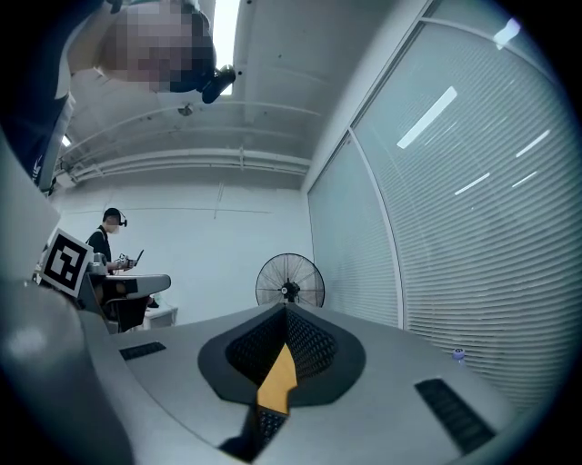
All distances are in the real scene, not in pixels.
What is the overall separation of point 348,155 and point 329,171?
280 millimetres

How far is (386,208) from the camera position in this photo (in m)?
0.655

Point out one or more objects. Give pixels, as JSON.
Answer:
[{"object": "person", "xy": [99, 242]}]

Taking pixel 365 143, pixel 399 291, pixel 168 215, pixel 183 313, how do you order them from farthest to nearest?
pixel 168 215 > pixel 183 313 > pixel 365 143 > pixel 399 291

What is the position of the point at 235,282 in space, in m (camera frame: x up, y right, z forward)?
(-0.485, -0.554, 1.229)

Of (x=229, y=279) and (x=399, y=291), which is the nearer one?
(x=399, y=291)

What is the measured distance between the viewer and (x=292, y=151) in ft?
5.465

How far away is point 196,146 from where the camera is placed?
1.367 meters

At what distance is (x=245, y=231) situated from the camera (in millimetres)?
1405

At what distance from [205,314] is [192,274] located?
403 millimetres

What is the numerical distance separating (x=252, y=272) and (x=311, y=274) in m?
0.576

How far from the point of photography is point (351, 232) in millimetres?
923

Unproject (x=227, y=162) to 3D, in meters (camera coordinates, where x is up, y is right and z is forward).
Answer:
(0.803, -0.734, 1.378)

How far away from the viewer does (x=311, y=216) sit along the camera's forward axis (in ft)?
5.100

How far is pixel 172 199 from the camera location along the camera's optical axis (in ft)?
4.284

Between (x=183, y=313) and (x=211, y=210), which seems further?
(x=211, y=210)

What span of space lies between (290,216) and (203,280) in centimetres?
113.4

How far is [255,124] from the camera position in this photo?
4.256 ft
